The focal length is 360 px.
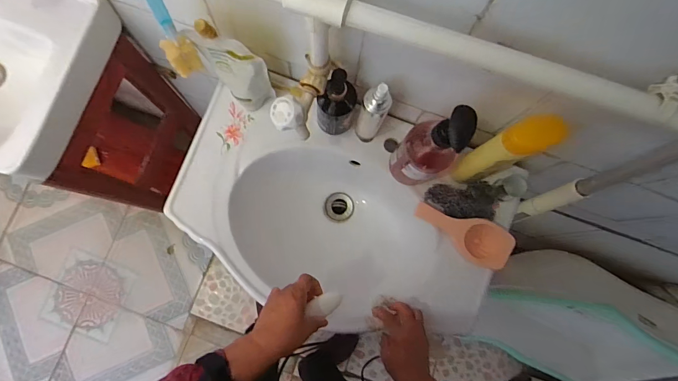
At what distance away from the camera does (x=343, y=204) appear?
2.604 feet

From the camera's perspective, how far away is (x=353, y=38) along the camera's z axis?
0.508 metres

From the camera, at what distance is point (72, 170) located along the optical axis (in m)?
0.702

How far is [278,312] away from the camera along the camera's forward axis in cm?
46.6

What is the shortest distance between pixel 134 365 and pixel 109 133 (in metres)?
0.818

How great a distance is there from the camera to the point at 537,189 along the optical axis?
0.718 metres

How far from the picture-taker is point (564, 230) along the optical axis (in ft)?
3.230

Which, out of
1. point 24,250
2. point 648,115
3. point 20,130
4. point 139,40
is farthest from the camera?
point 24,250

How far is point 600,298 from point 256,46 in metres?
1.124

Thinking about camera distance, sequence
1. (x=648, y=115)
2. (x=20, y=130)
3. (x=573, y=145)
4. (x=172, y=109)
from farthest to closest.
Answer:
1. (x=172, y=109)
2. (x=573, y=145)
3. (x=20, y=130)
4. (x=648, y=115)

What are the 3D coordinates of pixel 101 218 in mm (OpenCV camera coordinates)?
(-872, 102, 1290)

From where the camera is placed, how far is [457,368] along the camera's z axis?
4.205 ft

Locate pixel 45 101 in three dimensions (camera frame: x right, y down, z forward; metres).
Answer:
(-0.492, -0.149, 0.592)

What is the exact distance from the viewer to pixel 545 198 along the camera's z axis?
23.98 inches

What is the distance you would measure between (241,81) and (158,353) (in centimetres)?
111.1

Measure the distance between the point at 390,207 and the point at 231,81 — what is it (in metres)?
0.365

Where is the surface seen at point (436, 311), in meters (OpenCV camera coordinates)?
(0.175, 0.219, 0.658)

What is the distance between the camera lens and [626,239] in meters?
0.877

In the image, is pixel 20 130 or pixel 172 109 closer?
pixel 20 130

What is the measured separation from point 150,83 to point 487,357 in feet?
4.472

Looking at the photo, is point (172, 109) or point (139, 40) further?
point (172, 109)

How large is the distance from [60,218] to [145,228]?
314mm

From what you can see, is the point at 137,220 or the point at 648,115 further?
the point at 137,220
